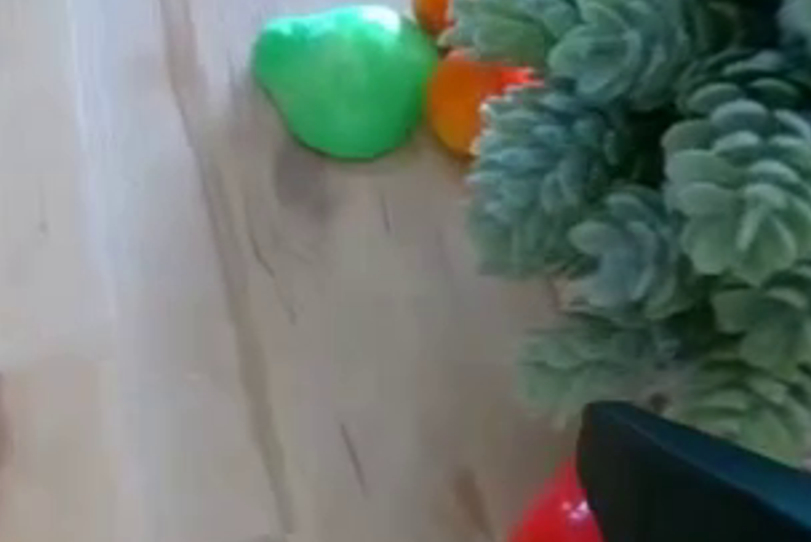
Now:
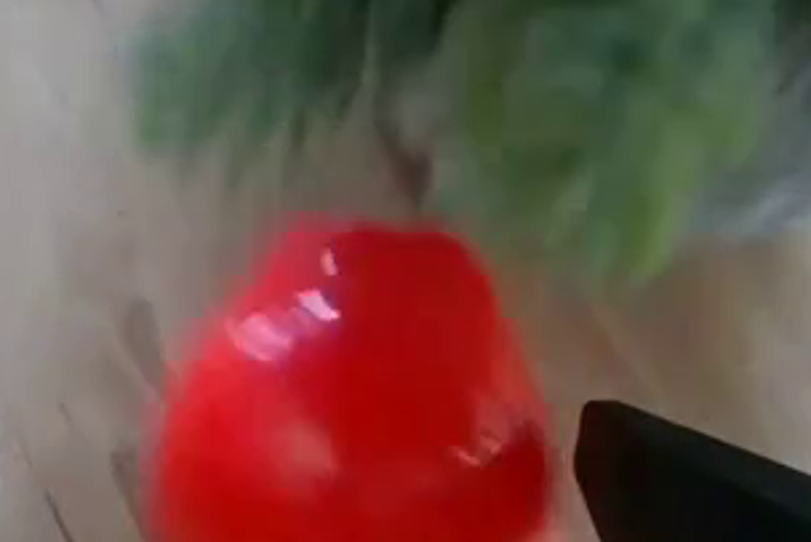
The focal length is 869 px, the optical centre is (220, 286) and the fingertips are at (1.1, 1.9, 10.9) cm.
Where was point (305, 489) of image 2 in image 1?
out of view
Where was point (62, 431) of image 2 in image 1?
out of view
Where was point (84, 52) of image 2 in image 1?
[438, 306]
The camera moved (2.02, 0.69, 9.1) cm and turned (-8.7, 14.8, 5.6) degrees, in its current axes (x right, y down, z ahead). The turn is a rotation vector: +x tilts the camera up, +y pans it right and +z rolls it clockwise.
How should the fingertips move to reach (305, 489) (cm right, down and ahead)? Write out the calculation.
Match in image 1: out of view, so can't triangulate
Depth ≈ 9.8 cm
Right of the camera = (x − centre x) × depth ÷ focal length = (305 − 220) × 9.8 ÷ 869 = 1.0 cm
Down from the camera = (y − centre y) × depth ÷ focal length = (489 − 286) × 9.8 ÷ 869 = 2.3 cm
Offset = (right, down, depth) − fingertips = (1.0, 2.3, 9.8) − (1.1, 1.9, 10.9) = (-0.1, 0.4, -1.1) cm
Is that point where the fingertips would close? yes
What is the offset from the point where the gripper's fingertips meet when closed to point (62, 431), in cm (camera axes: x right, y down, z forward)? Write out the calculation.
Match in image 1: out of view, so can't triangulate
Depth ≈ 13.4 cm
Right of the camera = (x − centre x) × depth ÷ focal length = (62 − 220) × 13.4 ÷ 869 = -2.4 cm
Down from the camera = (y − centre y) × depth ÷ focal length = (431 − 286) × 13.4 ÷ 869 = 2.2 cm
Offset = (right, down, depth) − fingertips = (-2.4, 2.2, 13.4) − (1.1, 1.9, 10.9) = (-3.5, 0.3, 2.5) cm
Is that point where the fingertips would close? no
